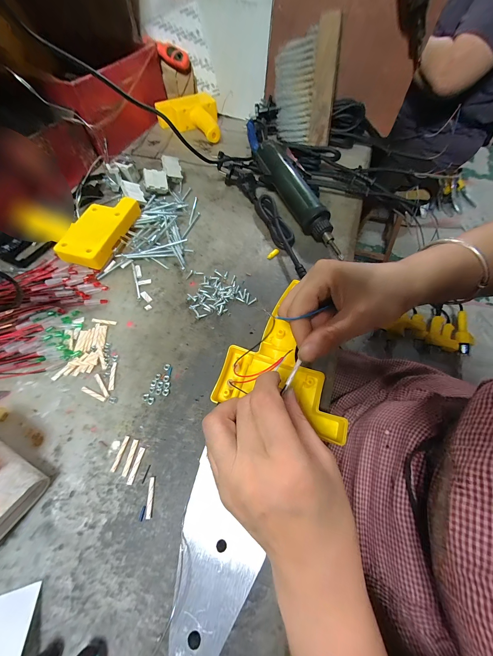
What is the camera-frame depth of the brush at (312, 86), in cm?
47.9
